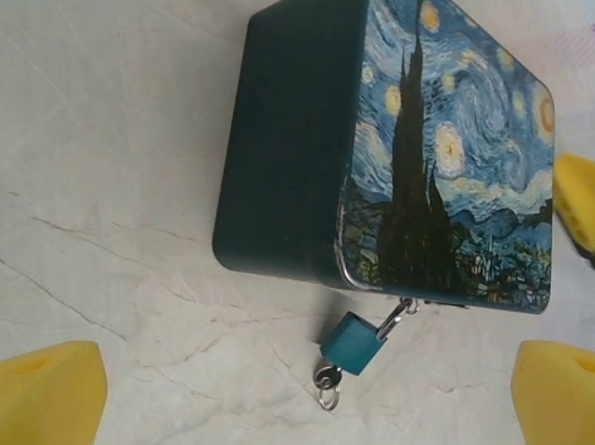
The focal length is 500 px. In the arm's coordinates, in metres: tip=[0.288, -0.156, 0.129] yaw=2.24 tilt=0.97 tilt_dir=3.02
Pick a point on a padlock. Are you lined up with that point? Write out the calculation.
Padlock: at (352, 340)
Where the gripper would land if lowered vertically: (74, 320)
Offset right in the picture: about 0.124 m
Offset up in the picture: about -0.018 m
Picture right, in the arm's axes = (cos(yaw), sin(yaw)) = (cos(2.24), sin(2.24)) = (-0.620, 0.784)
Picture up, in the arm's axes = (-sin(yaw), cos(yaw)) = (-0.784, -0.620)
Move = offset right * picture right + offset up * picture up = 0.124 * (-0.620, 0.784) + (-0.018) * (-0.784, -0.620) = (-0.063, 0.108) m
Goal = tip + move = (0.288, -0.156) + (-0.063, 0.108) = (0.225, -0.048) m
Length of the move = sqrt((-0.063)^2 + 0.108^2) = 0.125 m
Lined up (within 0.02 m)? 0.125 >= 0.02, so no
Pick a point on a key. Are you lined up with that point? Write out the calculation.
Key: at (328, 382)
Where the gripper would land if lowered vertically: (74, 320)
Offset right in the picture: about 0.126 m
Offset up in the picture: about -0.041 m
Picture right, in the arm's axes = (cos(yaw), sin(yaw)) = (cos(2.24), sin(2.24)) = (-0.620, 0.784)
Picture up, in the arm's axes = (-sin(yaw), cos(yaw)) = (-0.784, -0.620)
Move = offset right * picture right + offset up * picture up = 0.126 * (-0.620, 0.784) + (-0.041) * (-0.784, -0.620) = (-0.046, 0.124) m
Goal = tip + move = (0.288, -0.156) + (-0.046, 0.124) = (0.242, -0.032) m
Length of the move = sqrt((-0.046)^2 + 0.124^2) = 0.132 m
Lined up (within 0.02 m)? 0.132 >= 0.02, so no
